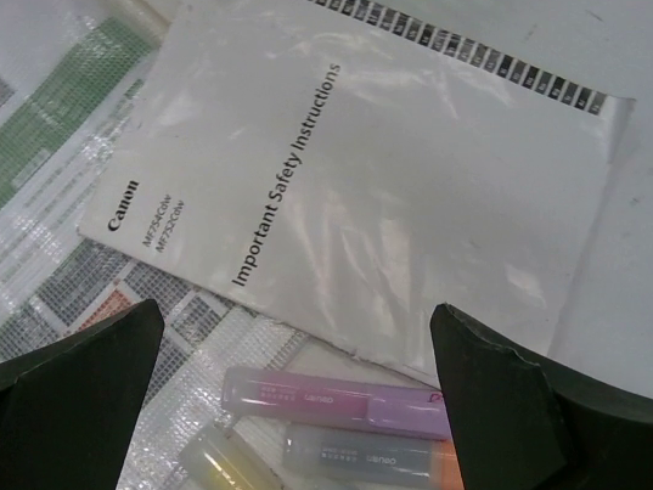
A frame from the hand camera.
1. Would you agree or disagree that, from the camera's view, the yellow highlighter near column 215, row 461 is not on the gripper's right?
agree
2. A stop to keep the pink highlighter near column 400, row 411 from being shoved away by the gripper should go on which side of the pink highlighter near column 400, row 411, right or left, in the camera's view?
right
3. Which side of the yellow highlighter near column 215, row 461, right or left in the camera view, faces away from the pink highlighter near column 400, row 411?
left
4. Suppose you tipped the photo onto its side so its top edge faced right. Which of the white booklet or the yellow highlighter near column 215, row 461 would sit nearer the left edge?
the yellow highlighter
